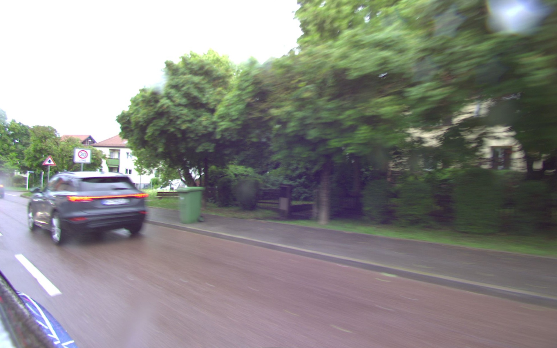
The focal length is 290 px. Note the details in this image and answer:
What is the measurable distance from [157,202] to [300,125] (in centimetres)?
404

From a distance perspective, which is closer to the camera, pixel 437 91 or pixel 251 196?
pixel 437 91

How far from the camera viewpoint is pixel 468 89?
487 cm

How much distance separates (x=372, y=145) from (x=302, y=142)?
210 cm

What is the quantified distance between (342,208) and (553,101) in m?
6.60

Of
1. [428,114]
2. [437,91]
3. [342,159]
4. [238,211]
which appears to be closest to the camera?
[437,91]

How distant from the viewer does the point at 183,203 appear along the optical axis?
860cm

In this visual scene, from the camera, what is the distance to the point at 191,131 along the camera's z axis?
31.1 ft

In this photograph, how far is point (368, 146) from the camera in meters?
6.76

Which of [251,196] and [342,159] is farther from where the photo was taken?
[251,196]

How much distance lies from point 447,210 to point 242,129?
697 cm

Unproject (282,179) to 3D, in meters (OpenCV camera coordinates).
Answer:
(0.49, 0.37, 16.55)

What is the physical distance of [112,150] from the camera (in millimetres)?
53490

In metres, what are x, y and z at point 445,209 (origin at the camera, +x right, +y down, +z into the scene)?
(5.50, 1.13, 9.31)

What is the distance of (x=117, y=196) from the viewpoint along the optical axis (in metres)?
5.90

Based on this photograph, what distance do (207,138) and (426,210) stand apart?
23.0 ft

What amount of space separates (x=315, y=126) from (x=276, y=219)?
535 cm

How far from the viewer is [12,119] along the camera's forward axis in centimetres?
5180

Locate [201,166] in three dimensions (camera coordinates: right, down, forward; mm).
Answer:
(-3644, -341, 14520)

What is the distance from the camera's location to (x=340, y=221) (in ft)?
33.1

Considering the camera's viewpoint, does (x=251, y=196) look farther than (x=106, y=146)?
No

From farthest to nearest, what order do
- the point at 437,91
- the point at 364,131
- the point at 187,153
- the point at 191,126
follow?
the point at 187,153 > the point at 191,126 > the point at 364,131 > the point at 437,91

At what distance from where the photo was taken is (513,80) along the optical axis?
4247 mm
